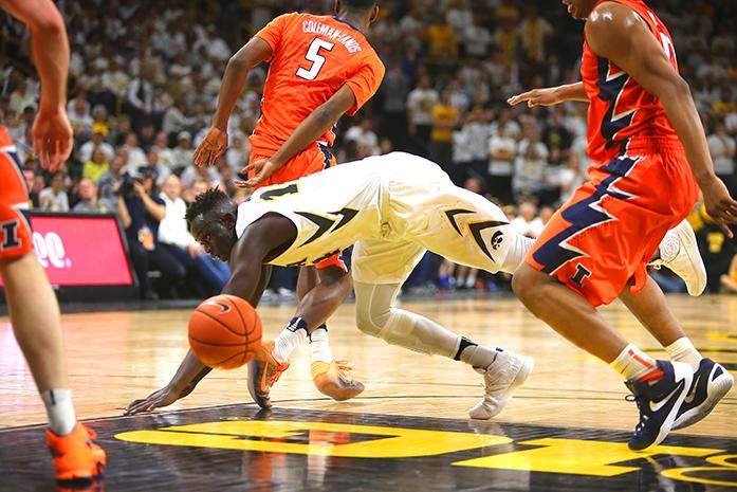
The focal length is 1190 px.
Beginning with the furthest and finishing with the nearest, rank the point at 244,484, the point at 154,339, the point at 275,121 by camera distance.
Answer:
the point at 154,339
the point at 275,121
the point at 244,484

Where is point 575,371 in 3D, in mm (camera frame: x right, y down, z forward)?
(1271, 772, 7301)

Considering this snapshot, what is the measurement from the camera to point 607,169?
4566 millimetres

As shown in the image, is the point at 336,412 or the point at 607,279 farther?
the point at 336,412

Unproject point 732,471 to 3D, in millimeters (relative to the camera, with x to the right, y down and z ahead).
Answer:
(1178, 729, 3855)

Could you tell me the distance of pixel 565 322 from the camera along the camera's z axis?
14.6ft

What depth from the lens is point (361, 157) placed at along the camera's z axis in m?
18.4

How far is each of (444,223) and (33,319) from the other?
2.34 m

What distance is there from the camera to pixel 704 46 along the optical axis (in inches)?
1074

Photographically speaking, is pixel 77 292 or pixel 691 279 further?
pixel 77 292

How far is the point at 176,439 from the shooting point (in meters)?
4.46

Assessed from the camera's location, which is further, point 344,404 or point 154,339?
point 154,339

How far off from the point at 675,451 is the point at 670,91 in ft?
4.28

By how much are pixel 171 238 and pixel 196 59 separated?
6.36 metres

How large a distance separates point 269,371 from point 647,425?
191 centimetres

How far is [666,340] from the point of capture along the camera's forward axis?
5.25 metres

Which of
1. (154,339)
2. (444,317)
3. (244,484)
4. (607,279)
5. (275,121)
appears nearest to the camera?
(244,484)

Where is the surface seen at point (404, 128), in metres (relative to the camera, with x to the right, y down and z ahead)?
(0.67, -2.20, 22.34)

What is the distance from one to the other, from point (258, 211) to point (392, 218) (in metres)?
0.66

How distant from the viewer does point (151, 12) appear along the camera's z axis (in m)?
20.4

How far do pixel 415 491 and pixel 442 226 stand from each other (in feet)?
7.21

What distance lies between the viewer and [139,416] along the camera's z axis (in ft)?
16.7

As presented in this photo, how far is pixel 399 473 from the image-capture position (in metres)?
3.79
